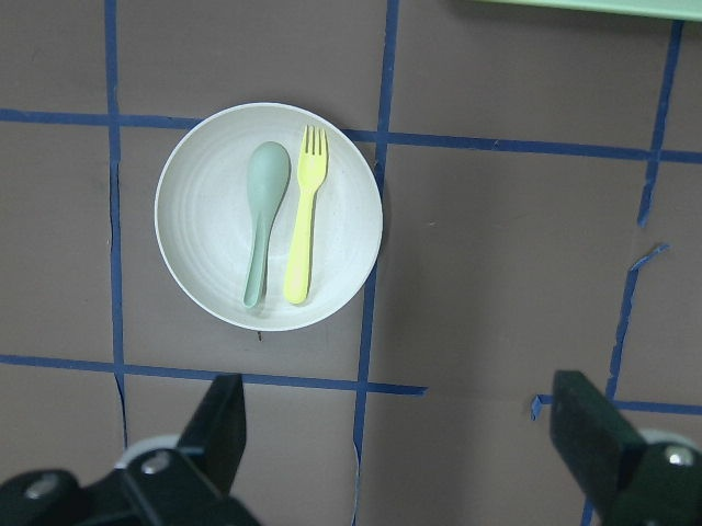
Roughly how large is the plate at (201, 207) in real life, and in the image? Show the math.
Real span ≈ 19.7 cm
Edge pixels: (268, 103), (268, 330)
Span in the image = 330 - 103 = 227 px
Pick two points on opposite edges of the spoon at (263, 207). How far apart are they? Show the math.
Real span ≈ 14.7 cm
Edge pixels: (251, 306), (272, 142)
Span in the image = √((272 - 251)² + (306 - 142)²) = 165 px
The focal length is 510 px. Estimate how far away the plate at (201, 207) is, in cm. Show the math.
Depth = focal length · real span / span in the image = 510 · 19.7 / 227 = 44.3 cm
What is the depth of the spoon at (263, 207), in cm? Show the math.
Depth = focal length · real span / span in the image = 510 · 14.7 / 165 = 45.4 cm
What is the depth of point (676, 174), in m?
0.446
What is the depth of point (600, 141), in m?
0.441
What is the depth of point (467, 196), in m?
0.454
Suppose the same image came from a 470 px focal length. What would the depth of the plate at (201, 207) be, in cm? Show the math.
Depth = focal length · real span / span in the image = 470 · 19.7 / 227 = 40.8 cm
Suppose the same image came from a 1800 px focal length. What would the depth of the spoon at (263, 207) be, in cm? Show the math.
Depth = focal length · real span / span in the image = 1800 · 14.7 / 165 = 160.4 cm
